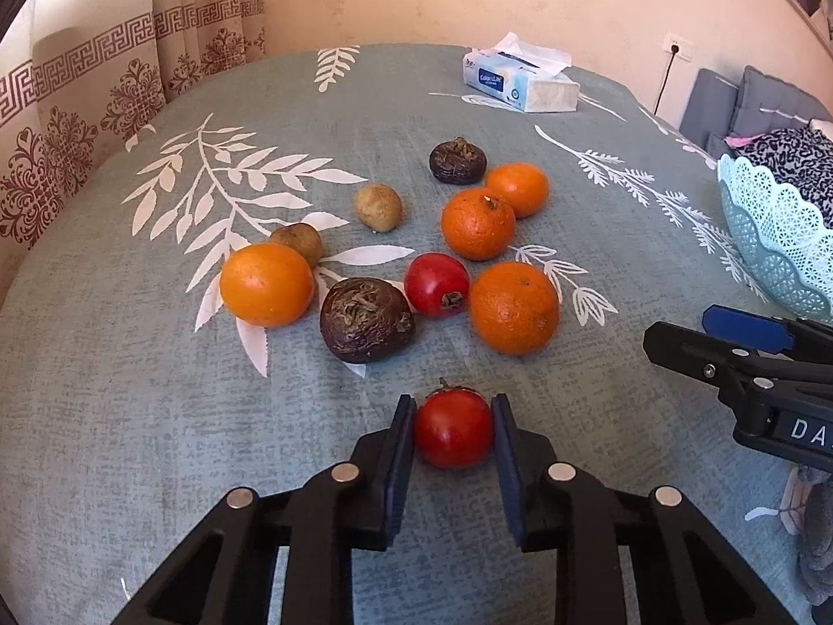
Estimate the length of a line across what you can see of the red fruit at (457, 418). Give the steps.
Physical size ≈ 2.8 cm
Edge pixels: (442, 469), (467, 387)
Apparent size = √((467 - 442)² + (469 - 387)²) = 86 px
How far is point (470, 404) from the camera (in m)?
0.110
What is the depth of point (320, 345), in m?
0.143
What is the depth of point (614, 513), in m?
0.065
